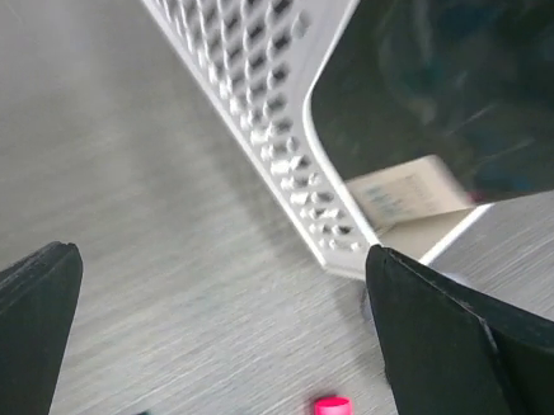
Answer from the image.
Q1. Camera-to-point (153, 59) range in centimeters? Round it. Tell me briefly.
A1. Looks like 33 centimeters.

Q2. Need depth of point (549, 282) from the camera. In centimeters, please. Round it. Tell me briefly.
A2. 45 centimeters or so.

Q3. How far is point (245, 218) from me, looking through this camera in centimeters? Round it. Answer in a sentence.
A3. It's about 35 centimeters away.

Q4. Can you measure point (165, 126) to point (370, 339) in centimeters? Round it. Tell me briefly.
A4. roughly 22 centimeters

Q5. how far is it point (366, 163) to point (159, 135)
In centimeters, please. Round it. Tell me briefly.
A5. Approximately 14 centimeters.

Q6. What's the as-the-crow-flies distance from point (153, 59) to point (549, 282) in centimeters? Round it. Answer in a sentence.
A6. I'd say 38 centimeters.

